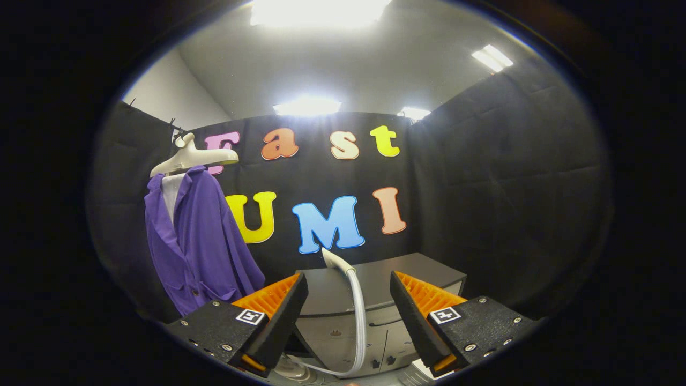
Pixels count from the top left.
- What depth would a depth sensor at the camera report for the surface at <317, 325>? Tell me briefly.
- 30 centimeters.
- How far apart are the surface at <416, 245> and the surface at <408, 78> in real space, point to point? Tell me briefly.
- Somewhere around 295 centimeters.
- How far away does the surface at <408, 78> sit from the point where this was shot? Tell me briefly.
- It's 212 centimeters away.
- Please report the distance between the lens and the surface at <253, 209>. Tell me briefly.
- Looks like 82 centimeters.
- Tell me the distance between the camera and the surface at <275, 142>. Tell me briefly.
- Around 93 centimeters.
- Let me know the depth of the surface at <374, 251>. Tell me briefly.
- 89 centimeters or so.
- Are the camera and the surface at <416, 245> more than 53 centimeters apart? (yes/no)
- yes
